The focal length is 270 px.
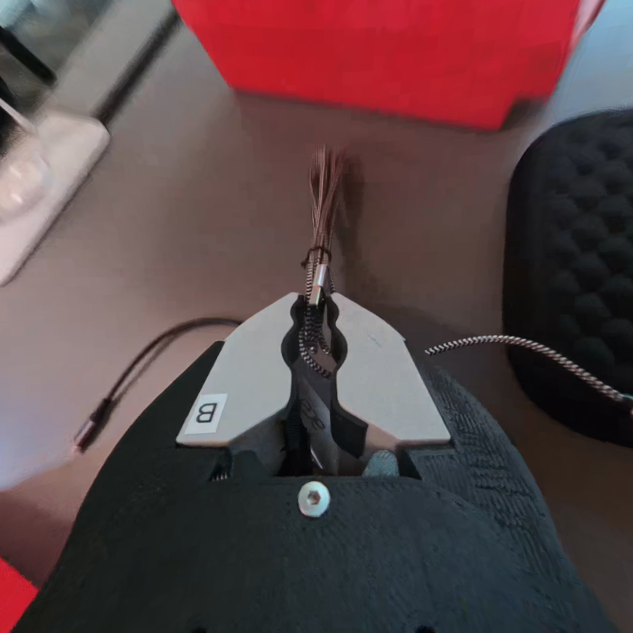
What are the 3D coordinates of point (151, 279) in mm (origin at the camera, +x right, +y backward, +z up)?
(-147, -237, 33)

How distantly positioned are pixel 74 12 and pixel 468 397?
165.20 inches

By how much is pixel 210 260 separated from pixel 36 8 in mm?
4726

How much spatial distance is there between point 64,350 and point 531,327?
1.159ft

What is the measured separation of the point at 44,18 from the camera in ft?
8.27

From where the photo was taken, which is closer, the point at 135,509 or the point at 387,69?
the point at 135,509

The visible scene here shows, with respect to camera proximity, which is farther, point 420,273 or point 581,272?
point 420,273

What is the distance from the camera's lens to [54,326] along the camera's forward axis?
25.3 cm

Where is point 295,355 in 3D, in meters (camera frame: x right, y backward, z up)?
(-0.009, -0.113, -0.017)

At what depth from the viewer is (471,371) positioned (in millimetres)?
149

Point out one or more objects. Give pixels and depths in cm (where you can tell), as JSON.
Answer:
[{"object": "thin black cable", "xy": [133, 365]}, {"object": "braided USB-C cable", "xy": [313, 342]}, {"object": "red bin", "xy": [376, 51], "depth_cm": 17.3}]

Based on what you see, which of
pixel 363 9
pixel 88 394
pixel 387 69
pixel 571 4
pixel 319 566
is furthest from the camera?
pixel 88 394

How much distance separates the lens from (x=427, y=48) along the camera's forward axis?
0.16 meters

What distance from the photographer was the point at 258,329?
0.11 m

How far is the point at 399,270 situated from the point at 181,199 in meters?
0.22

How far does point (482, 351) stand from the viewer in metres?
0.15

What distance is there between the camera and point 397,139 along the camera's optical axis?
207 mm

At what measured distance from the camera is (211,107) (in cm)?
28.3
